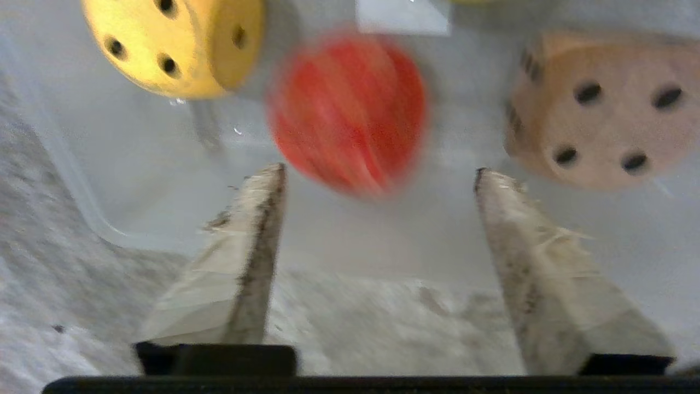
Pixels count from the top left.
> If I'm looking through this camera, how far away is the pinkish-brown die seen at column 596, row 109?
10.5 centimetres or so.
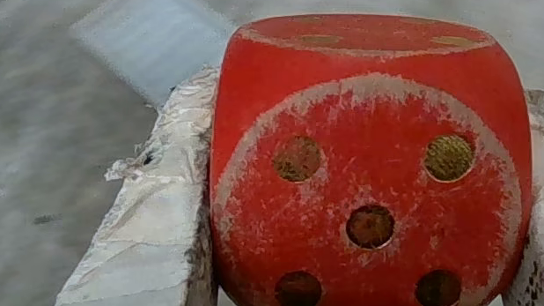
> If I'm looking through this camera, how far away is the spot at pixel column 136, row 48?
95.1 centimetres or so.
